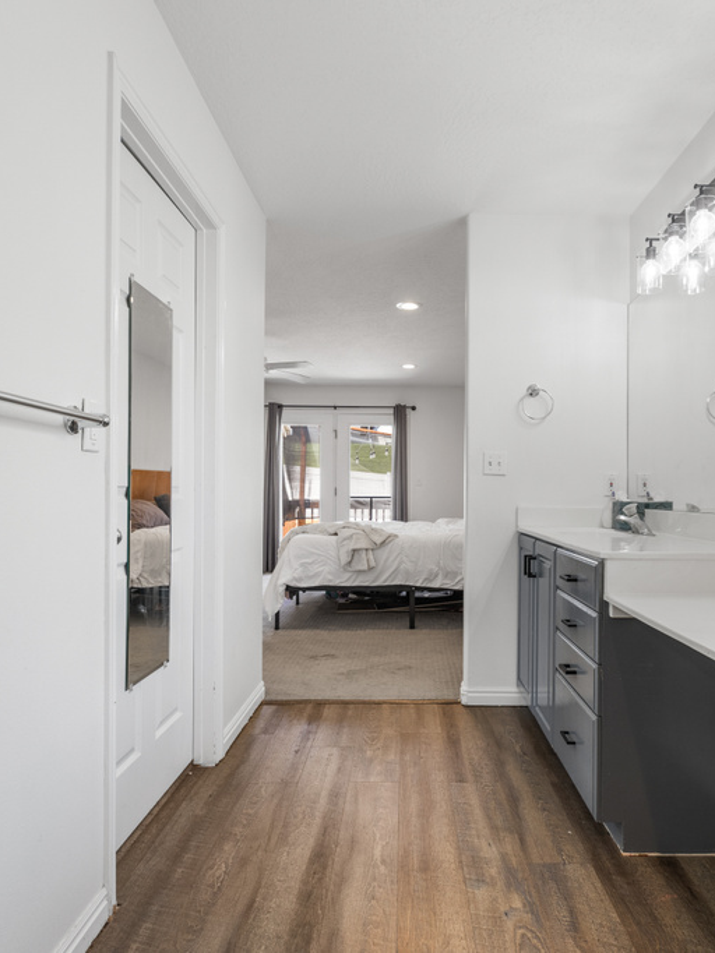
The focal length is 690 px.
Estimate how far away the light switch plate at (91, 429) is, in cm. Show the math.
Endpoints: (93, 402), (84, 452)
Real size ≈ 11.5 cm
Size in the image = sqrt((93 - 84)^2 + (452 - 402)^2) = 51 px
Distance = focal length * real size / size in the image = 690 * 11.5 / 51 = 155.6 cm
